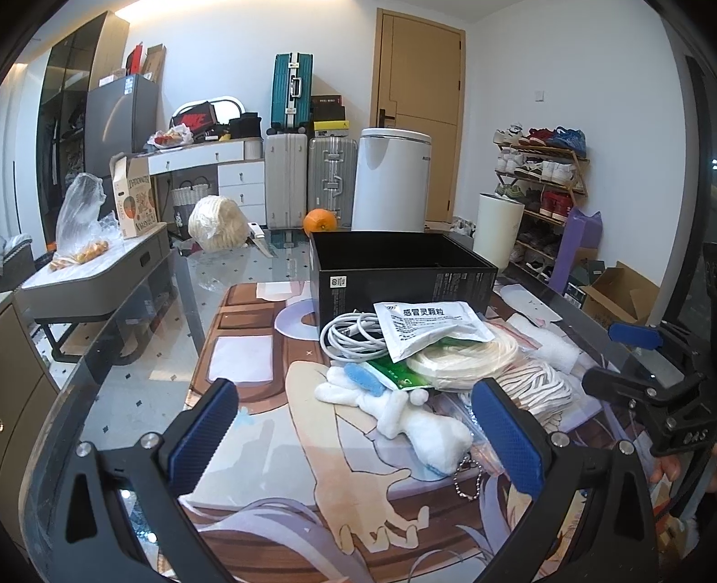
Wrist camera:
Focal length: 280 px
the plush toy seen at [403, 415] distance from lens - 6.3 in.
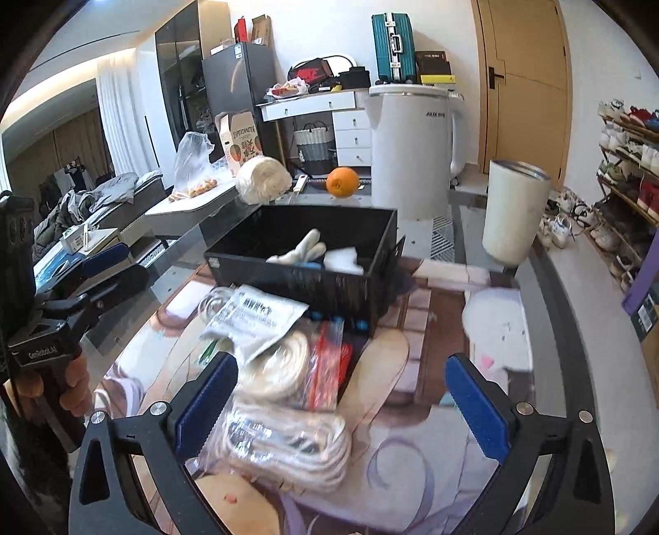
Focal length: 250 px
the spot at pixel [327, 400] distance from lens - 5.7 in.
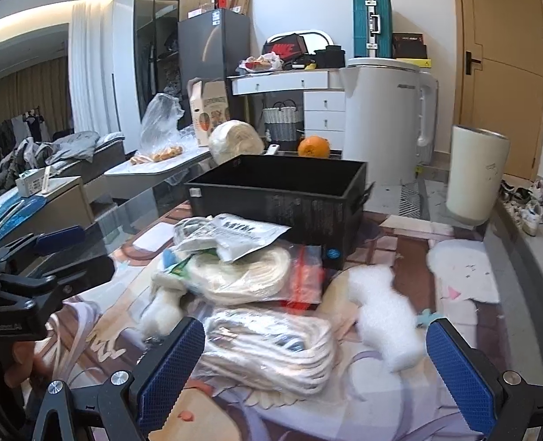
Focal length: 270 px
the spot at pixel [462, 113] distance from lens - 69.1 in.
